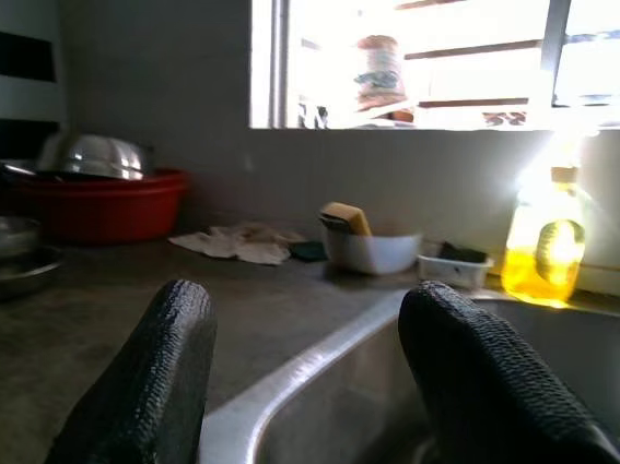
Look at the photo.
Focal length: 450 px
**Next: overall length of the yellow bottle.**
around 158 millimetres

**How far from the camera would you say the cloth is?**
around 751 millimetres

